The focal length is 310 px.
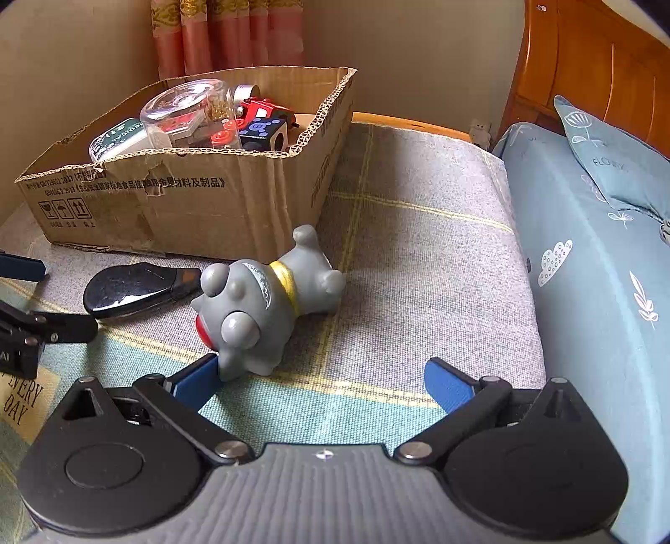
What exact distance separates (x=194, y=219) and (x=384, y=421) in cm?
14.5

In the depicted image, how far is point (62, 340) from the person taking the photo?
4.99 inches

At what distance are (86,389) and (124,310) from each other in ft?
0.329

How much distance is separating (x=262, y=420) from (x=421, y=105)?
120.5 centimetres

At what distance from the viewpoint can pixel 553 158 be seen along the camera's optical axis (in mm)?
597

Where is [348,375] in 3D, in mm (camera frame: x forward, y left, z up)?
(150, -12, -44)

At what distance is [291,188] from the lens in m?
0.139

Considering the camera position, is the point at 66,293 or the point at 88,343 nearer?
the point at 88,343

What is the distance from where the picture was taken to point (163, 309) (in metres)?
0.171

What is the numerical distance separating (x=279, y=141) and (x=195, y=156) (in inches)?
4.54

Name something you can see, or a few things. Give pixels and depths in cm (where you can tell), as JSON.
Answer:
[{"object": "grey toy dog", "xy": [264, 301], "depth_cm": 13.2}, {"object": "pillow", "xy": [606, 159]}, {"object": "clear glass jar", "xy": [189, 111]}, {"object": "cardboard box", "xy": [201, 209], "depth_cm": 15.4}, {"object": "wooden headboard", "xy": [586, 62]}]

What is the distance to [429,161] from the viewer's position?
28.6 cm

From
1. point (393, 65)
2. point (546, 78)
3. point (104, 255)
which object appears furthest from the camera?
point (393, 65)

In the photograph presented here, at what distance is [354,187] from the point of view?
248 millimetres

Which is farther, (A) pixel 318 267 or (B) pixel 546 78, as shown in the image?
(B) pixel 546 78

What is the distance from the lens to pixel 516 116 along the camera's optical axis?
0.764m

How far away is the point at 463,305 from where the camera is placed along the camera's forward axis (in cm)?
17.7

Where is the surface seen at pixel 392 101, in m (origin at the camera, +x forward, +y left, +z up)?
(1.006, -0.256, 0.701)
